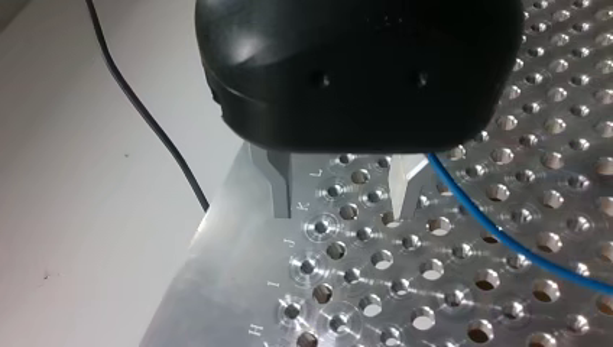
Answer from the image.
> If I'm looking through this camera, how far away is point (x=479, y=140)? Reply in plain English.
Depth: 20.7 cm.
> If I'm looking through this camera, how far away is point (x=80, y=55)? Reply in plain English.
Depth: 145.4 cm.
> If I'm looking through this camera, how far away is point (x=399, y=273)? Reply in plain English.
Depth: 17.8 cm.
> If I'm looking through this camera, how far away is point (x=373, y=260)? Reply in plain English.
Depth: 18.5 cm.
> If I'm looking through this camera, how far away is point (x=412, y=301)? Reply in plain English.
Depth: 17.1 cm.
